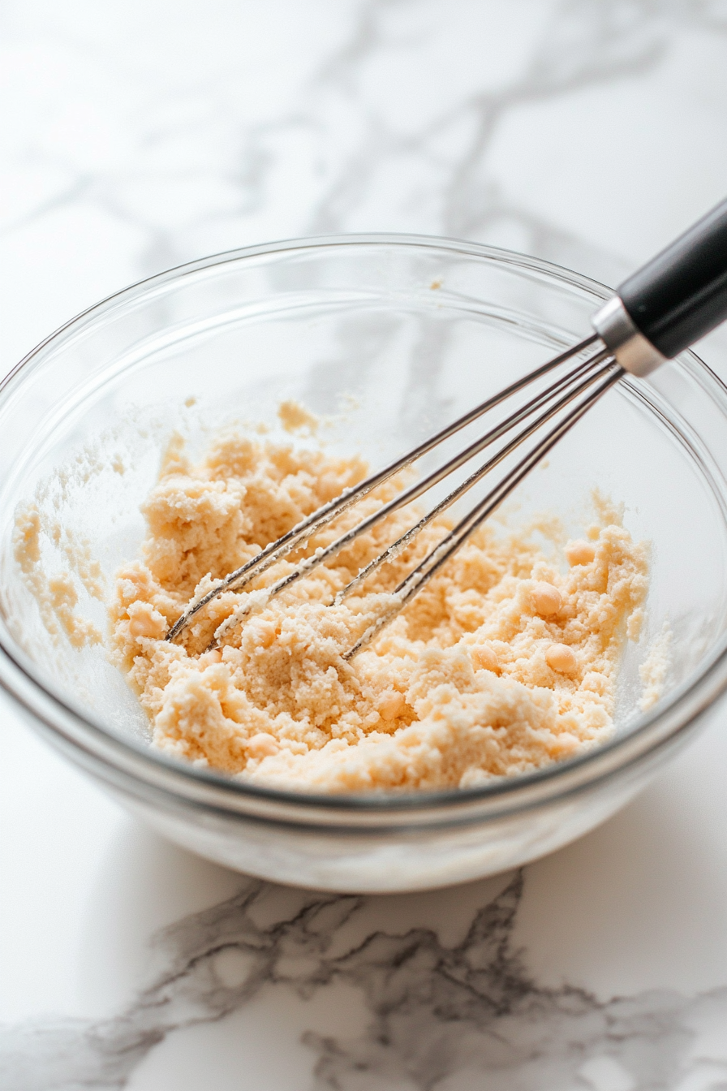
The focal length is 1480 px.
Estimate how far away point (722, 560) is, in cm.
39.2
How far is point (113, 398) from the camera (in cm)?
43.4
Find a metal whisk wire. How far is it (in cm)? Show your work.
Location: (359, 491)
Endpoints: (167, 635), (595, 334)
Size in pixels = √((595 - 167)² + (635 - 334)²) = 523 px
Physical size ≈ 14.0 cm
Depth = focal length × physical size / size in pixels = 1480 × 14.0 / 523 = 39.6 cm
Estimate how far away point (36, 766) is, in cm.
40.5
